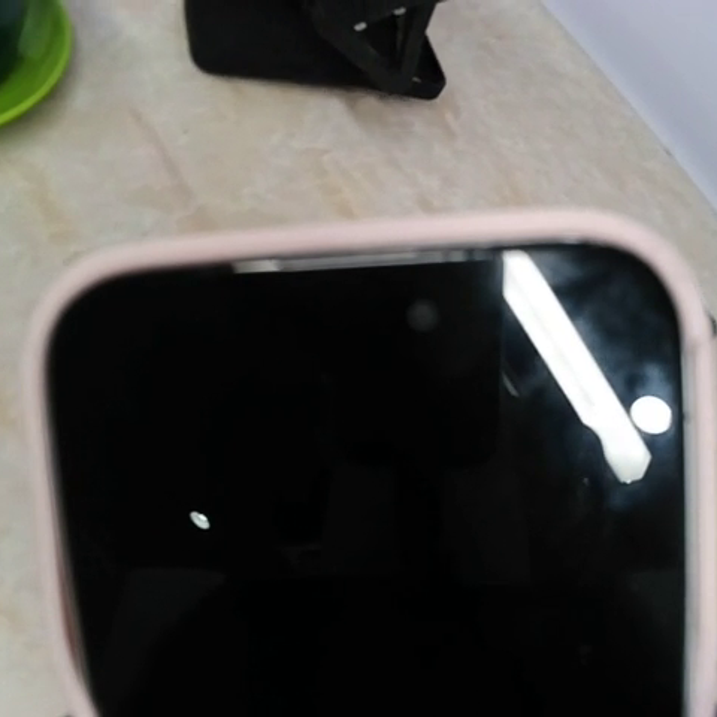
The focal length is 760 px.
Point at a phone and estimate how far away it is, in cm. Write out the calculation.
Location: (377, 466)
Edge pixels: (35, 464), (716, 464)
Span in pixels = 716 - 35 = 681 px
Real span ~ 7.2 cm
Distance = focal length * real span / span in pixels = 760 * 7.2 / 681 = 8.0 cm
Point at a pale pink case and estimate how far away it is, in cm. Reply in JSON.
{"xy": [532, 227], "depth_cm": 7.4}
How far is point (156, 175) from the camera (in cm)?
33.5
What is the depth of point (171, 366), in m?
0.076
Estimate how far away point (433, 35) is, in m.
0.503
